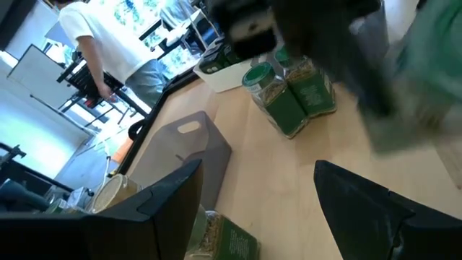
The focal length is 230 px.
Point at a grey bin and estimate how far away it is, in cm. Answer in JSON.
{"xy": [188, 140], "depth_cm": 43.8}
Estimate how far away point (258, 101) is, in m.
0.30
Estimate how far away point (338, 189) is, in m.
0.08
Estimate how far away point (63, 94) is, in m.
2.77
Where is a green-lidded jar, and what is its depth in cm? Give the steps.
Pixel: (273, 97)
Edges: (262, 110), (289, 89)
Span in pixels = √((289 - 262)² + (110 - 89)²) = 34 px
Real span ≈ 4.4 cm
Depth = focal length · real span / span in pixels = 230 · 4.4 / 34 = 29.8 cm
